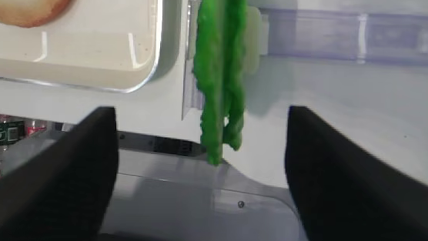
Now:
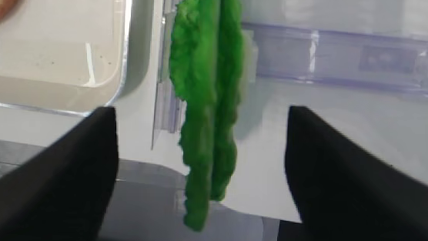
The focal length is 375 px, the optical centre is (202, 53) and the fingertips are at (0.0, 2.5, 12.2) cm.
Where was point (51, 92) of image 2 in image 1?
[98, 74]
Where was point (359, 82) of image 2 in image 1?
[367, 57]
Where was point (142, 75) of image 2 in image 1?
[175, 58]
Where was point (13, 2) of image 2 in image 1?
[68, 0]
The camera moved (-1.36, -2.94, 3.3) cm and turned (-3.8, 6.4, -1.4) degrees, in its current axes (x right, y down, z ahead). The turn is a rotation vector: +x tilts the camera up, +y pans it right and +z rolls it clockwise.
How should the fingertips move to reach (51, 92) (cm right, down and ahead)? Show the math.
In image 1: (98, 74)
Lens distortion: small
With the camera's turn undone = (98, 74) rotated by (3.8, -6.4, 1.4) degrees = (51, 46)
Disparity in y = 46 - 92 = -46 px
Pixels from centre = 46 - 53 = -7 px
Depth = (focal length * move down - pixels from centre * move ahead) / disparity = (375 * (-2.94) - (-7) * 3.3) / (-46) = (-1102.5 - (-23.1)) / (-46) = -1079.4 / (-46) = 23.5 cm
Right of the camera = (x - centre x) * depth / focal length = (51 - 202) * 23.5 / 375 = -9.5 cm
Down from the camera = (y - centre y) * depth / focal length = (92 - 53) * 23.5 / 375 = 2.4 cm
Offset = (right, down, depth) - fingertips = (-9.5, 2.4, 23.5) - (0.0, 2.5, 12.2) = (-9.5, -0.1, 11.3) cm
Would closing now pinch that exact spot? no
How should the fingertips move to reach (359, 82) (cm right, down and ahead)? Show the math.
In image 1: (367, 57)
Lens distortion: small
With the camera's turn undone = (367, 57) rotated by (3.8, -6.4, 1.4) degrees = (319, 36)
Disparity in y = 36 - 82 = -46 px
Pixels from centre = 36 - 53 = -17 px
Depth = (focal length * move down - pixels from centre * move ahead) / disparity = (375 * (-2.94) - (-17) * 3.3) / (-46) = (-1102.5 - (-56.1)) / (-46) = -1046.4 / (-46) = 22.7 cm
Right of the camera = (x - centre x) * depth / focal length = (359 - 202) * 22.7 / 375 = 9.5 cm
Down from the camera = (y - centre y) * depth / focal length = (82 - 53) * 22.7 / 375 = 1.8 cm
Offset = (right, down, depth) - fingertips = (9.5, 1.8, 22.7) - (0.0, 2.5, 12.2) = (9.5, -0.7, 10.5) cm
Would closing now pinch that exact spot? no
